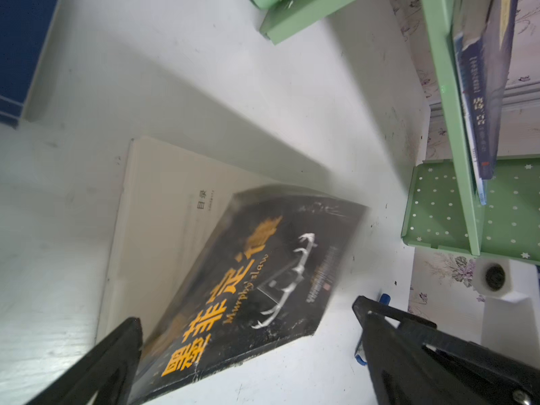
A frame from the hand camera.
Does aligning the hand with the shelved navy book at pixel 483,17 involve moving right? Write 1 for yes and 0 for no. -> 1
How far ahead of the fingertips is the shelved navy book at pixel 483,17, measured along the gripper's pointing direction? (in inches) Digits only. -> 4.0
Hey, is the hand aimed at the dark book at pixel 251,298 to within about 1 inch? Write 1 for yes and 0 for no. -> 0
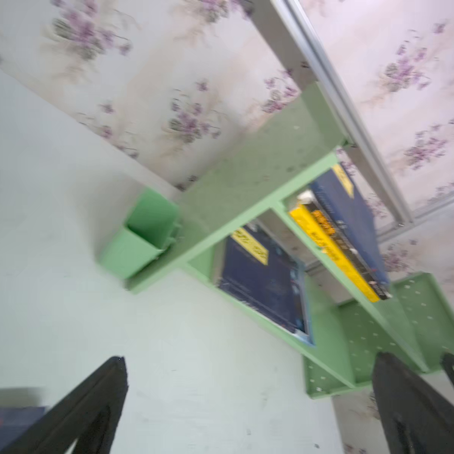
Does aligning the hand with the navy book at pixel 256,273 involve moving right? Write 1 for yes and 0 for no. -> 1
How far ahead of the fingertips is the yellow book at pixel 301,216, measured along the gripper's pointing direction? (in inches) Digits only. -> 7.1
